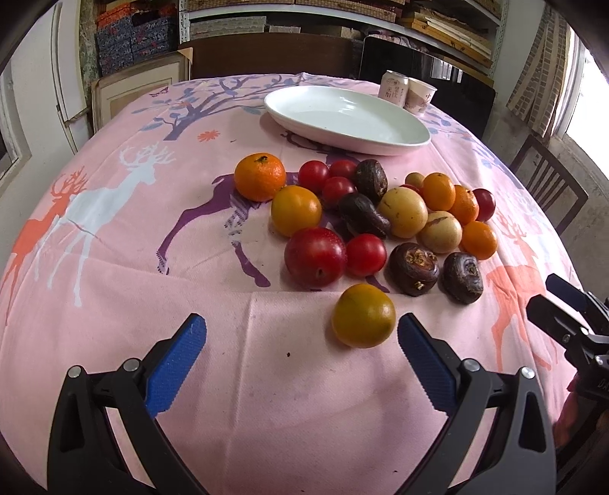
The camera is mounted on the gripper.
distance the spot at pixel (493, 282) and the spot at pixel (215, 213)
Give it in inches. 10.6 in
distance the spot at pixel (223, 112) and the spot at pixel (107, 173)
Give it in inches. 8.4 in
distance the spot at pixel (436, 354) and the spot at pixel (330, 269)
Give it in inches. 3.1 in
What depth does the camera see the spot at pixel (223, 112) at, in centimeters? 32.8 cm
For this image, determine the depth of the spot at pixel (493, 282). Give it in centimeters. 16.9 cm
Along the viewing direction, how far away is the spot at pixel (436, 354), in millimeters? 73 mm
